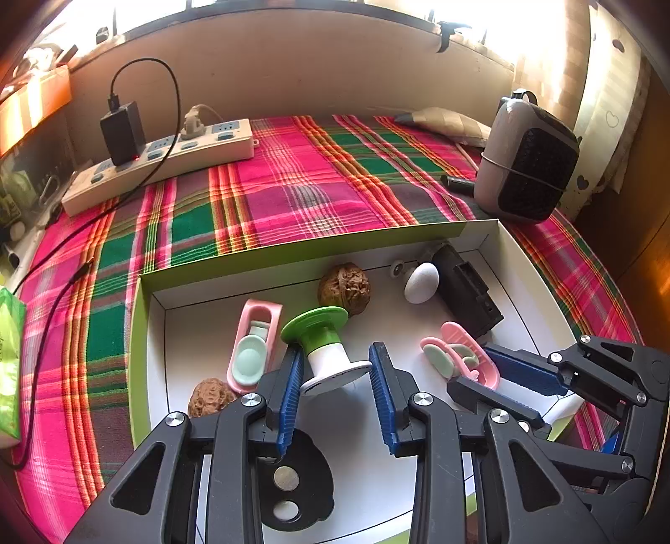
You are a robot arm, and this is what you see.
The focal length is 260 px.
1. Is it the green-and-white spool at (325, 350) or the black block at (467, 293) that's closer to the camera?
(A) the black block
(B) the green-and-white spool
(B)
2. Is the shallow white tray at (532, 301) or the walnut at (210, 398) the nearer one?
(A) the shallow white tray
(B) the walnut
(B)
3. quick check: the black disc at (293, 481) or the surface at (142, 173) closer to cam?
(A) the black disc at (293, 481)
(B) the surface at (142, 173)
(A)
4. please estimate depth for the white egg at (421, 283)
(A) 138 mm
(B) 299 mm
(A)
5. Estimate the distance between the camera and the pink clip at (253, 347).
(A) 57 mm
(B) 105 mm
(B)
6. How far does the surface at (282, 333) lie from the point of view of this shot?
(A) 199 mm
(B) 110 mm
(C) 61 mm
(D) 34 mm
(B)
